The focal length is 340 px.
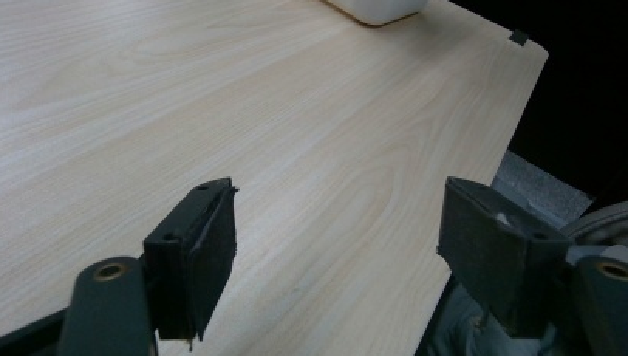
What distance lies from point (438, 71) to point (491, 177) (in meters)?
0.14

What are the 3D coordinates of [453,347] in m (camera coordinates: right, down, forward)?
(0.085, 0.103, 0.203)

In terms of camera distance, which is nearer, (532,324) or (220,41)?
(532,324)

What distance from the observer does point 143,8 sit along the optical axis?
0.29 metres

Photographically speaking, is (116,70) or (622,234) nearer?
(116,70)

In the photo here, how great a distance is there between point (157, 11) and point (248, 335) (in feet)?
0.92

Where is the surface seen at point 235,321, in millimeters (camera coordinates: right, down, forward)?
(-34, 62, 144)

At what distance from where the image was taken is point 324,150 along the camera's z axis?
224 millimetres

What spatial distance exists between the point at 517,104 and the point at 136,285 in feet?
1.17

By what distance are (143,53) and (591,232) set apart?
0.47 metres

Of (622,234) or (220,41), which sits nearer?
(220,41)

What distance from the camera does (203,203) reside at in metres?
0.08

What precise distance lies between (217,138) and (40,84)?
11.4 cm

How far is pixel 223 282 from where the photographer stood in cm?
9.1

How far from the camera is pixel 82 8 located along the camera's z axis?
26.7 cm

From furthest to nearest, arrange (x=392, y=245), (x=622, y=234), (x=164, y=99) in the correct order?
1. (x=622, y=234)
2. (x=164, y=99)
3. (x=392, y=245)

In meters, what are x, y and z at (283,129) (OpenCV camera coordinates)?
(-0.021, -0.033, 0.229)

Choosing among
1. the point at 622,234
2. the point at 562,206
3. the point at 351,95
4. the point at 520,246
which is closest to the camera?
the point at 520,246

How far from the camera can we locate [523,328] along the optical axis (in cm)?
7.2

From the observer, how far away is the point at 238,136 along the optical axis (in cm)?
21.5

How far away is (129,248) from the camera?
154mm

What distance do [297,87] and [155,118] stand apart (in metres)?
0.11

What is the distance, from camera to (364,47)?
332 millimetres
